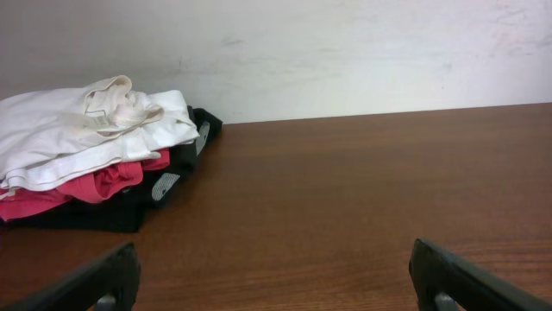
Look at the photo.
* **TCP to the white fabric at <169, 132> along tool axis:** 0.286 m
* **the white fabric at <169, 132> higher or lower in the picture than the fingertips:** Higher
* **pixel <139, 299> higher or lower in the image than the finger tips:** Lower
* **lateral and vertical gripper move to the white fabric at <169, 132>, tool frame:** Left by 0.147 m, then down by 0.067 m
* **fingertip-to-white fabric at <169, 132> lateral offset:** Left by 0.147 m
